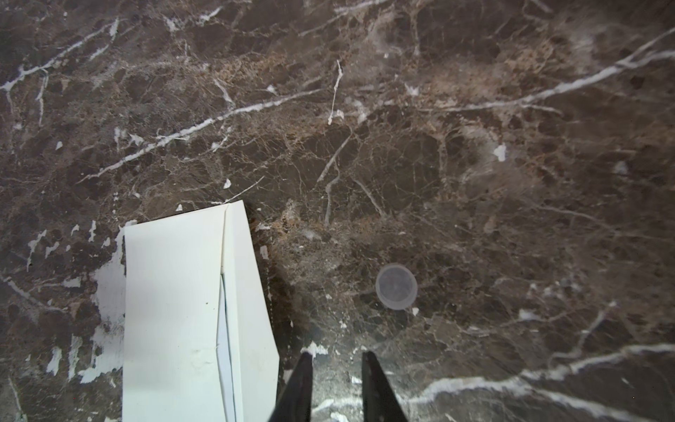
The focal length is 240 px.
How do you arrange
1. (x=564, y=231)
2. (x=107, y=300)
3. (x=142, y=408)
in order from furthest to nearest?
(x=107, y=300), (x=142, y=408), (x=564, y=231)

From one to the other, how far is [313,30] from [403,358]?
0.26 m

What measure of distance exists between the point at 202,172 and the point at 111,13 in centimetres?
24.7

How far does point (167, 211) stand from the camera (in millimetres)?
221

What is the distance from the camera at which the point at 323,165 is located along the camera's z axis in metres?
0.19

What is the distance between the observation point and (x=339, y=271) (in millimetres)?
177

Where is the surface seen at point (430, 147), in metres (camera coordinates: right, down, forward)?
(0.071, -0.045, 0.176)

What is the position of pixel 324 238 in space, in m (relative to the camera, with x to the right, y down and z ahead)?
(-0.009, 0.020, 0.184)

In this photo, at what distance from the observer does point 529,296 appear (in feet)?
0.49

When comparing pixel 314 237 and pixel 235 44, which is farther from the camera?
pixel 235 44

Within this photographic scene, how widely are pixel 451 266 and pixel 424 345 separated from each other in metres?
0.05

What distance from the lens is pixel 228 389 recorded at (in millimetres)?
182

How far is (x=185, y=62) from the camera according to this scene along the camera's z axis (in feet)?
0.80

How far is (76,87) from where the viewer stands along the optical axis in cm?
27.6

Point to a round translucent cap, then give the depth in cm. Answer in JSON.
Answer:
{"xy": [397, 286], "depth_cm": 16.6}

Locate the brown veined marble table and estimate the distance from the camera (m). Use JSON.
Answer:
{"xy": [438, 109], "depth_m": 0.179}

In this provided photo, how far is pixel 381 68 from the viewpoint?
194mm

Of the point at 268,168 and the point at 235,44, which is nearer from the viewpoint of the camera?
the point at 268,168

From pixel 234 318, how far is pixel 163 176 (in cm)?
14.6
